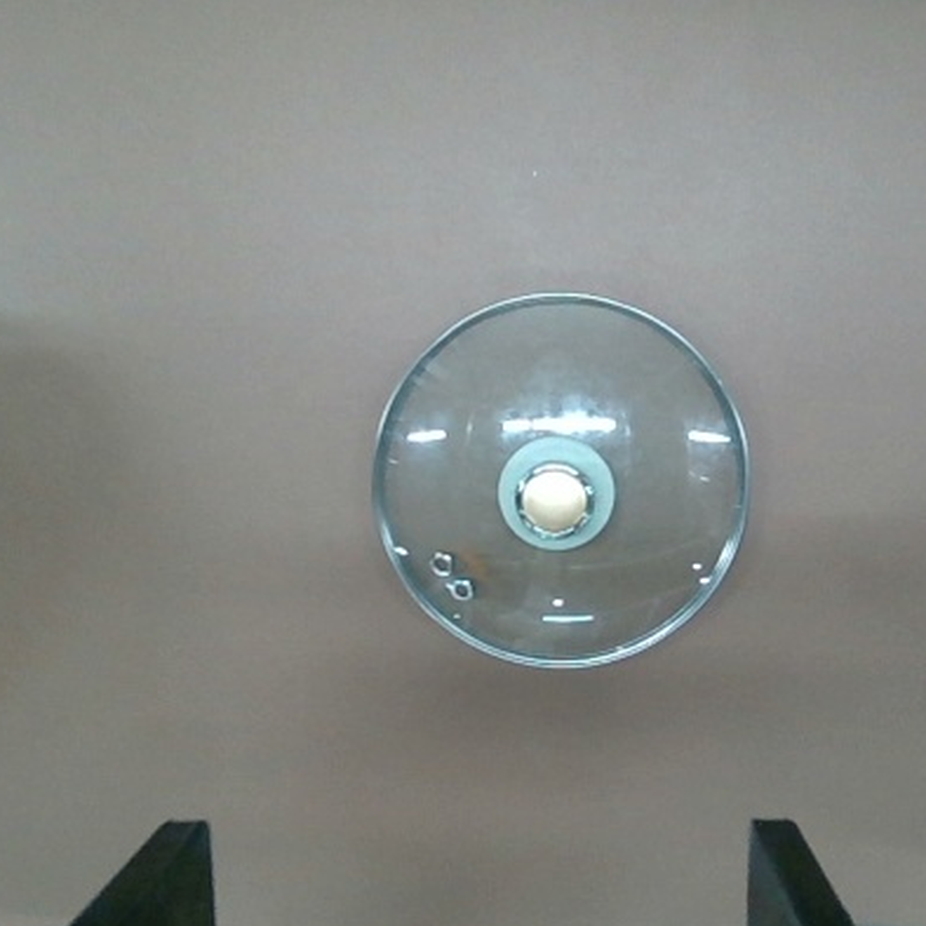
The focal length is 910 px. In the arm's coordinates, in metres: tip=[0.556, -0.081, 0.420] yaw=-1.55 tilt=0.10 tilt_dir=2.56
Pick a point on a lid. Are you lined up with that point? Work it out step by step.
Lid: at (562, 480)
Where the gripper would land: (560, 487)
Error right in the image: about 0.001 m
Error up in the image: about 0.004 m
Image right, in the arm's axes = (cos(yaw), sin(yaw)) = (cos(-1.55), sin(-1.55)) = (0.021, -1.000)
Image up, in the arm's axes = (-sin(yaw), cos(yaw)) = (1.000, 0.021)
Move = error right * image right + error up * image up = 0.001 * (0.021, -1.000) + 0.004 * (1.000, 0.021) = (0.004, -0.001) m
Goal = tip + move = (0.556, -0.081) + (0.004, -0.001) = (0.560, -0.082) m
Distance to move = sqrt(0.004^2 + (-0.001)^2) = 0.004 m
Lined up (within 0.02 m)? 0.004 < 0.02, so yes
